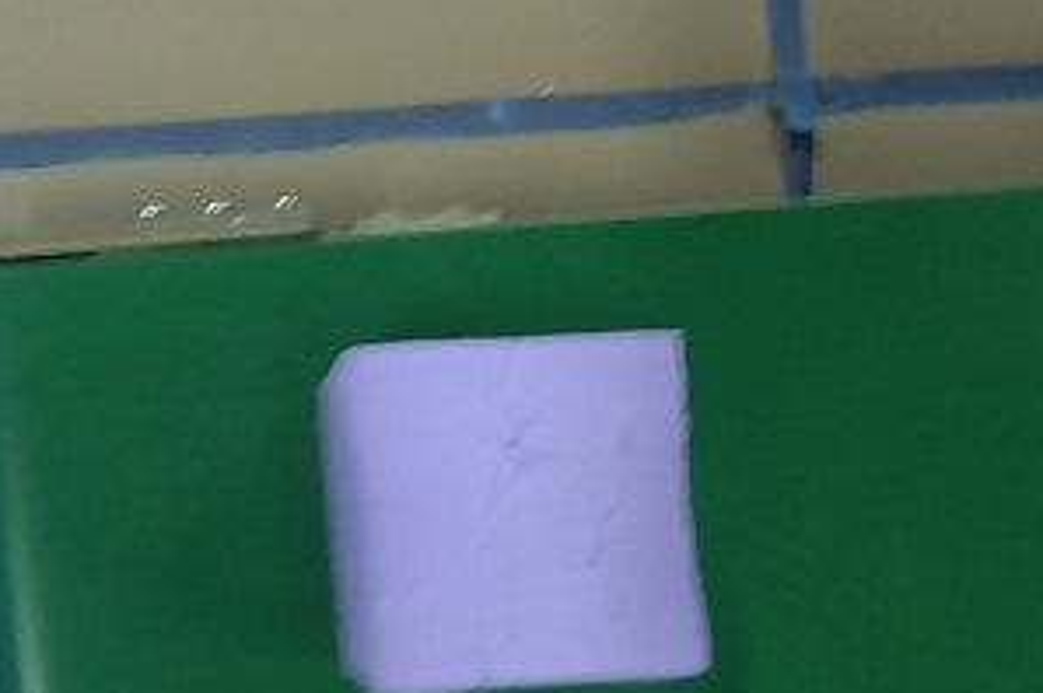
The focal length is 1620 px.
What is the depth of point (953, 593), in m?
0.340
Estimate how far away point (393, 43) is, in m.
0.411
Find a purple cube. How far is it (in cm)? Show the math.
Location: (512, 516)
Opposite edges: (331, 524), (687, 501)
Size in the image = sqrt((687 - 331)^2 + (524 - 501)^2) = 357 px
Real size: about 7.2 cm
Depth = focal length * real size / size in the image = 1620 * 7.2 / 357 = 32.7 cm
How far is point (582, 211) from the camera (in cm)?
41.2
